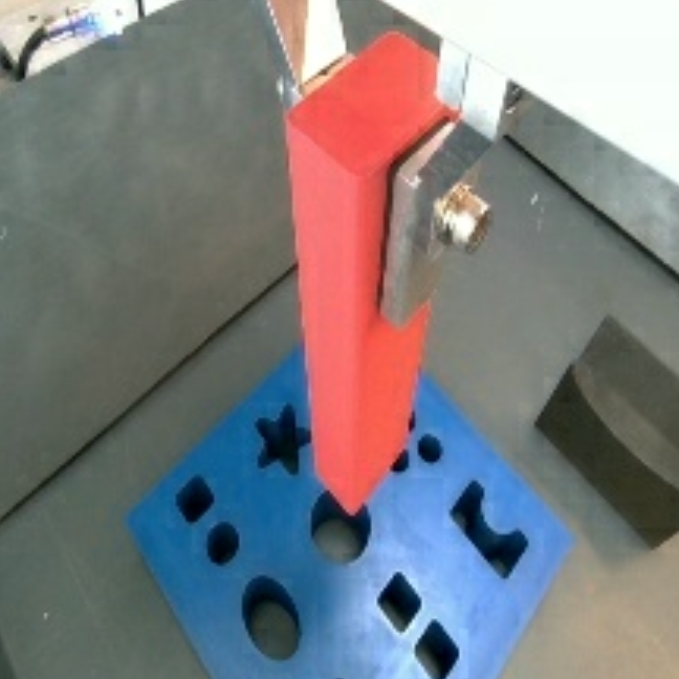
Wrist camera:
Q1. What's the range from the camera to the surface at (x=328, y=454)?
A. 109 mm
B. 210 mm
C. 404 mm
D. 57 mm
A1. B

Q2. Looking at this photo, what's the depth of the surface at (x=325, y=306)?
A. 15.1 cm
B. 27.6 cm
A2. A

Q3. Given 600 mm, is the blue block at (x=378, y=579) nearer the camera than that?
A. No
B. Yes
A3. B

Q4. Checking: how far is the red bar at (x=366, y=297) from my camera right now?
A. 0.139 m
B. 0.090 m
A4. A

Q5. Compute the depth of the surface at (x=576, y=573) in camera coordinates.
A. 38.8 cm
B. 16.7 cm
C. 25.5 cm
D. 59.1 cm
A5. A

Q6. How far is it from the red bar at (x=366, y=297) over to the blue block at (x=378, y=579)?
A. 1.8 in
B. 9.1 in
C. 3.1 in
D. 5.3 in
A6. B

